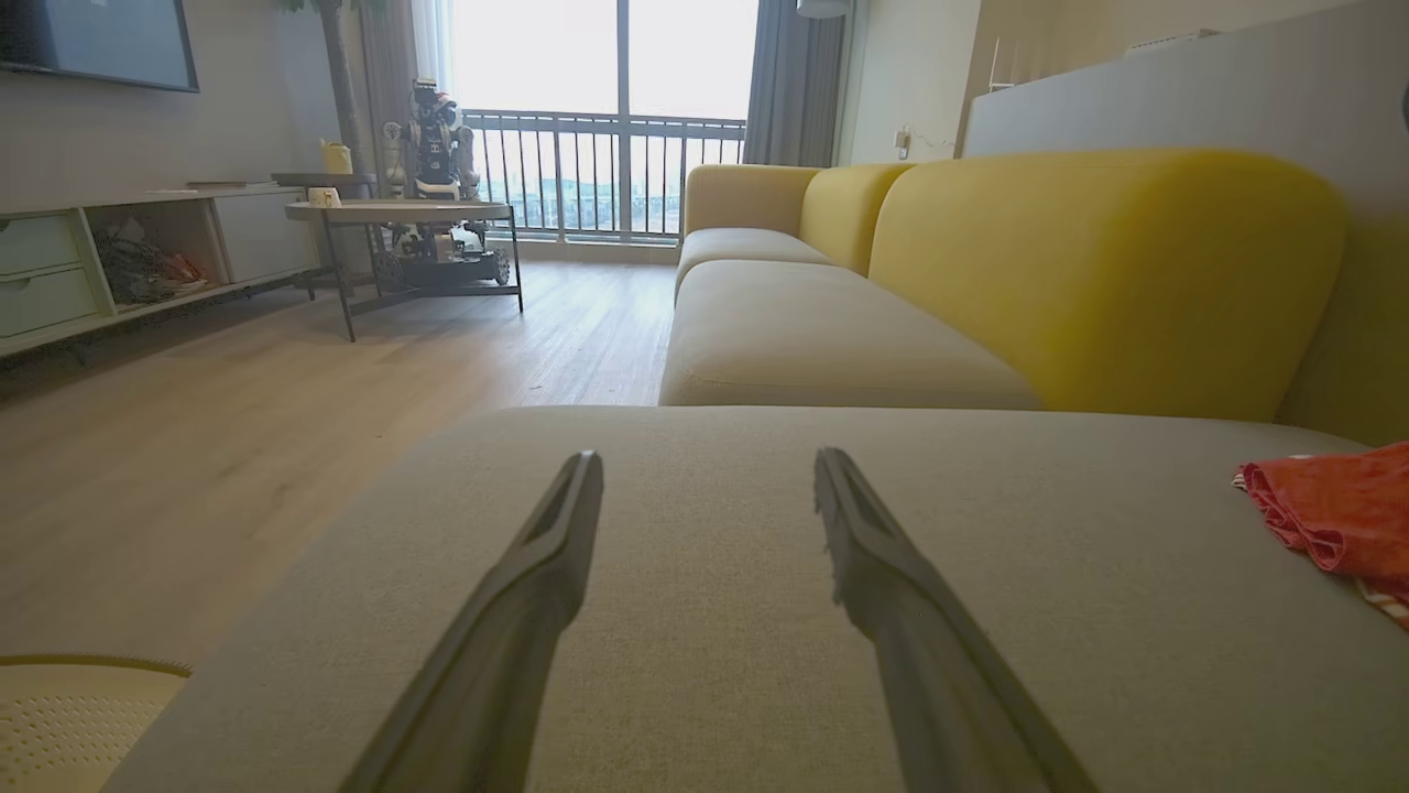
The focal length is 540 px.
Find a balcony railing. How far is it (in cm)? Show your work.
Pixel: (589, 169)
Edges: (599, 239), (603, 115)
Size in pixels = sqrt((603 - 599)^2 + (239 - 115)^2) = 124 px
Real size ≈ 84.1 cm
Distance = focal length * real size / size in pixels = 540 * 84.1 / 124 = 366.2 cm
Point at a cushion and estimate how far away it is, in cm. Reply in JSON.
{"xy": [795, 334], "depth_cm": 88.8}
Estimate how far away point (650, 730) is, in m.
0.238
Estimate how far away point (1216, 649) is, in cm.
27.9
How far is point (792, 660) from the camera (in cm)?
27.0
